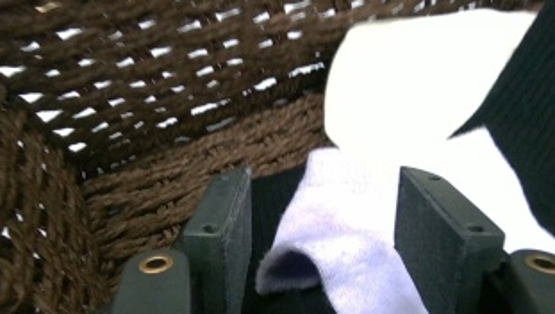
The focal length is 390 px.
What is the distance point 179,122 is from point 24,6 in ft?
0.246

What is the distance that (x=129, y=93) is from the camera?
0.523 ft

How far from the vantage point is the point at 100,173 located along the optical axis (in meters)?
0.182

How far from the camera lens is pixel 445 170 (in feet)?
0.460

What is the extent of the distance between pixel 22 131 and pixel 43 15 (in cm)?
4.0

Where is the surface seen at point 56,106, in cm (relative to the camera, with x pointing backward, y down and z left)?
(-15.0, -1.9, 8.5)

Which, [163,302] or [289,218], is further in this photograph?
[289,218]

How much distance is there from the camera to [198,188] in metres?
0.172

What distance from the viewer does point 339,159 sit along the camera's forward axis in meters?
0.146

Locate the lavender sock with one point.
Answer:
[368, 257]

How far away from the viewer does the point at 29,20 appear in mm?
124

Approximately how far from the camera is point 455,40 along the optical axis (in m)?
0.168

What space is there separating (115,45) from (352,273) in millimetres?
113

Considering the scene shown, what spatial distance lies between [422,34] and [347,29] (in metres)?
0.033

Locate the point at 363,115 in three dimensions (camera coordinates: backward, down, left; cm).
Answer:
(-15.8, -1.7, -3.5)

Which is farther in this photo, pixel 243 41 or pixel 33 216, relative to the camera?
pixel 243 41

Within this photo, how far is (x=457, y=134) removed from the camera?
5.84 inches

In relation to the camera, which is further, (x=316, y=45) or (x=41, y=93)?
(x=316, y=45)
